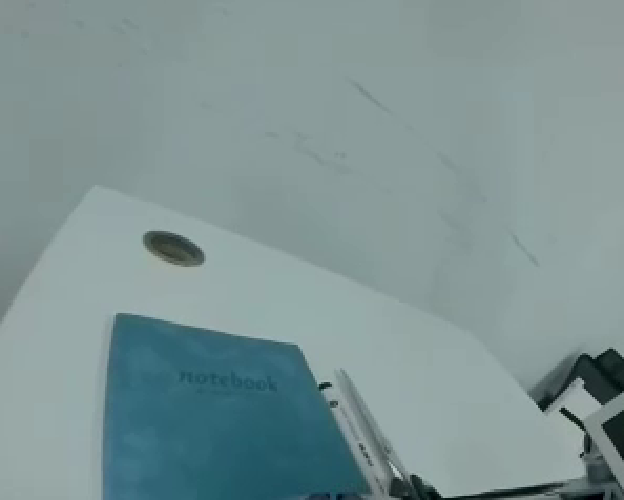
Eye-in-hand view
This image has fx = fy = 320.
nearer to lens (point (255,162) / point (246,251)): point (246,251)
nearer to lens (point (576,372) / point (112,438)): point (112,438)
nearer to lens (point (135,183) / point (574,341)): point (135,183)
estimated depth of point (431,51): 63.5 centimetres
